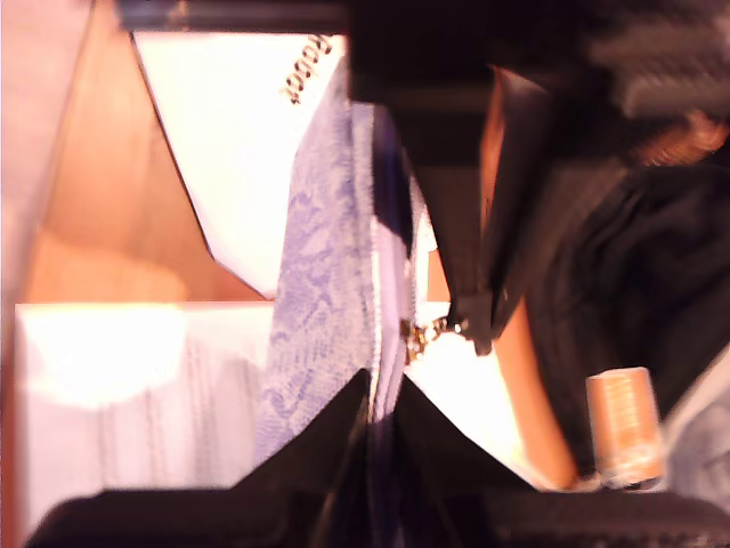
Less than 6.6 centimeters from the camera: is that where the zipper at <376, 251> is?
no

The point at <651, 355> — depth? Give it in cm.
45.5 centimeters

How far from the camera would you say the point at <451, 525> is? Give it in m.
0.071 meters

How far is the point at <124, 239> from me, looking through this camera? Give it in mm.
269 millimeters

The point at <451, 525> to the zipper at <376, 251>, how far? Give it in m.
0.070 meters

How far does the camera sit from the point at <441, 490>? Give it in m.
0.078 meters

